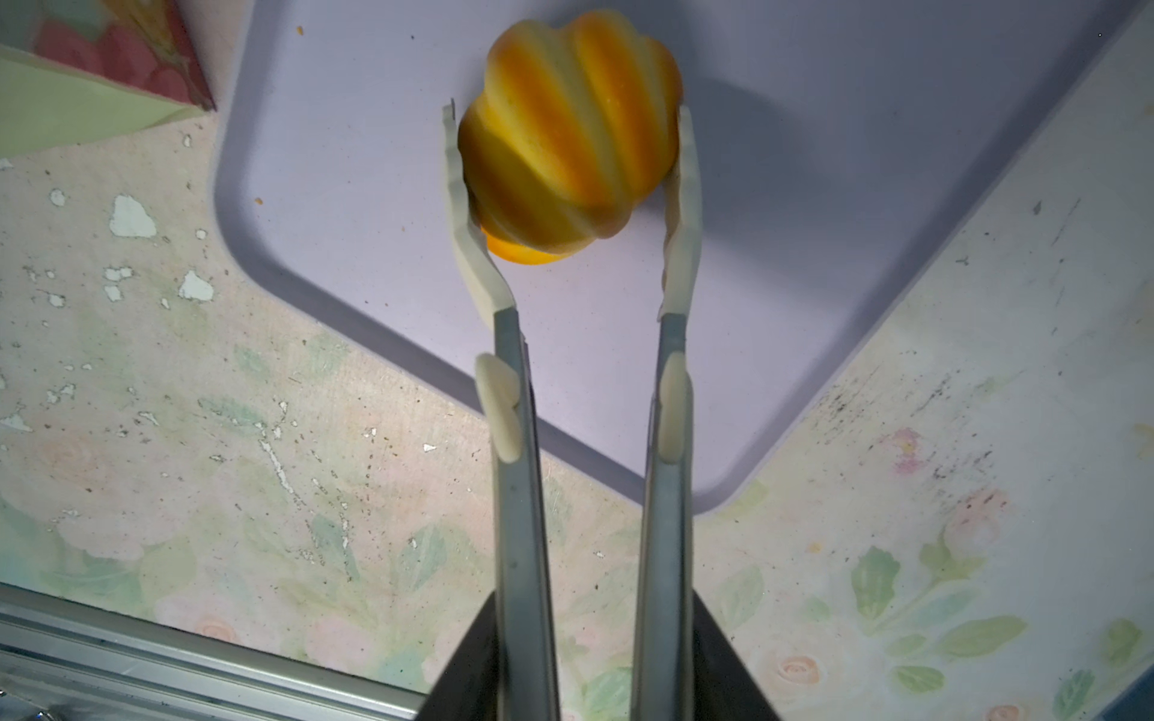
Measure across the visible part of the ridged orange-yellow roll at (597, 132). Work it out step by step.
Actual span ≈ 6.6 cm
Endpoints: (461, 152), (676, 121)
Apparent span = √((676 − 461)² + (152 − 121)²) = 217 px
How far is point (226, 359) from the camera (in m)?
0.205
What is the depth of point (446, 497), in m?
0.230
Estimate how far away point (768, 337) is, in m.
0.193
